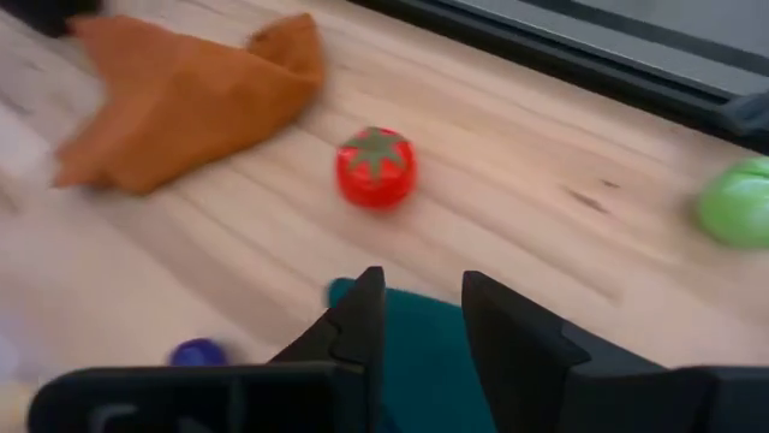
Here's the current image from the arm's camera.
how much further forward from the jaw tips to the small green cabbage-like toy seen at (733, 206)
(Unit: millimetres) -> About 111 millimetres along the axis.
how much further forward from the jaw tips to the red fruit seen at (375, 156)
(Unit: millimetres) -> About 143 millimetres along the axis.
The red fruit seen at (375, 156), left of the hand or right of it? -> I'd say left.
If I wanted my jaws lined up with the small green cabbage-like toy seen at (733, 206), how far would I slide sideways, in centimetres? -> Looks like 18.6 centimetres right.
